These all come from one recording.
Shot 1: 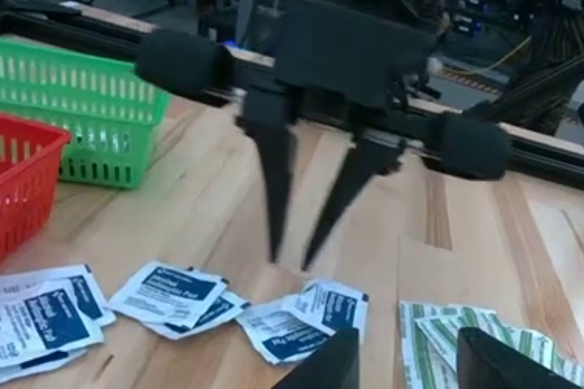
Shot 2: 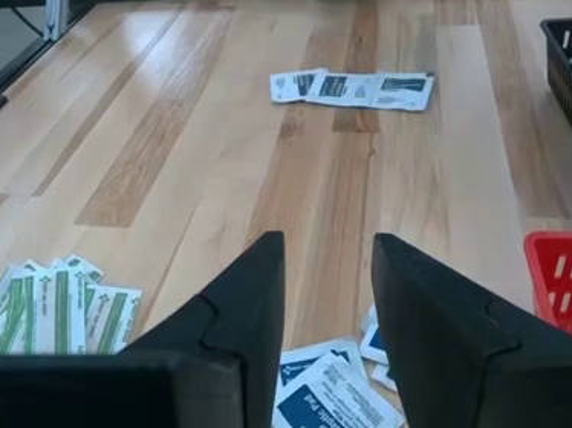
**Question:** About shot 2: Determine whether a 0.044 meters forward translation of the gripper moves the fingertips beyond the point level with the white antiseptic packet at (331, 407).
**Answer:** No

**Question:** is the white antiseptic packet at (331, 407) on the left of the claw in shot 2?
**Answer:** No

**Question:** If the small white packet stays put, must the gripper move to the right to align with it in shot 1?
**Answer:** No

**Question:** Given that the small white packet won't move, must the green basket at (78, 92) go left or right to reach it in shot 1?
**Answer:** Right

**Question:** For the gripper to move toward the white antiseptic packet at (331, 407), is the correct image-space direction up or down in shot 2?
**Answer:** Down

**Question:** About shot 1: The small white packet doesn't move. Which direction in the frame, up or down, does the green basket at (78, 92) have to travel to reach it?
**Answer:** Down

